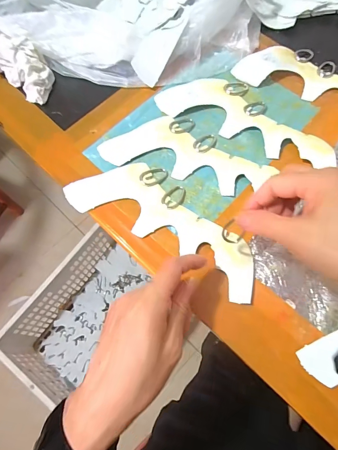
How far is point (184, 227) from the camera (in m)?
0.342
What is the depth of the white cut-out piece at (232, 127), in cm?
39.4
